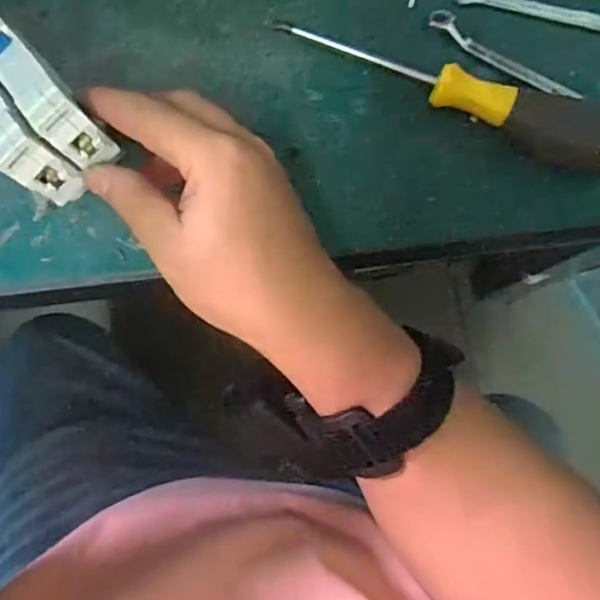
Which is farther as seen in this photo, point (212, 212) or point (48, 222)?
point (48, 222)

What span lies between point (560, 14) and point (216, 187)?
26.9cm

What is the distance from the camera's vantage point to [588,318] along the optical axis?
4.150ft

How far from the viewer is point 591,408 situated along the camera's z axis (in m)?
1.328

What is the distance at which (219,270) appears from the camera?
9.38 inches

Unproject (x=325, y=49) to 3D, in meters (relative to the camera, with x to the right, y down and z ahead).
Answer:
(0.012, -0.146, 0.347)

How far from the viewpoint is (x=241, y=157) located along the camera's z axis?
233 mm

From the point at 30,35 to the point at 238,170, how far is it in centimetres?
18.8

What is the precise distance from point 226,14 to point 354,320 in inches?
8.11

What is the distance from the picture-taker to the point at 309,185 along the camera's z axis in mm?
325

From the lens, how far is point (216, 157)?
232 mm

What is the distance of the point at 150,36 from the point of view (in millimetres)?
331

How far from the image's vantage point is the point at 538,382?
1.371 metres

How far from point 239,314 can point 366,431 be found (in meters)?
0.074

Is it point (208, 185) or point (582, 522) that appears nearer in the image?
point (208, 185)

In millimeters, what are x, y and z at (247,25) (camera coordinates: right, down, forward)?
(-32, -162, 345)

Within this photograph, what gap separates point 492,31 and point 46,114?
0.886ft

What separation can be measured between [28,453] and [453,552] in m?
0.371

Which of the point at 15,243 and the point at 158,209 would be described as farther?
the point at 15,243

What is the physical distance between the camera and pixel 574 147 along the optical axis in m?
0.366

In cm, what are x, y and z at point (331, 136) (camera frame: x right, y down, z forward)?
(1.5, -9.2, 33.8)
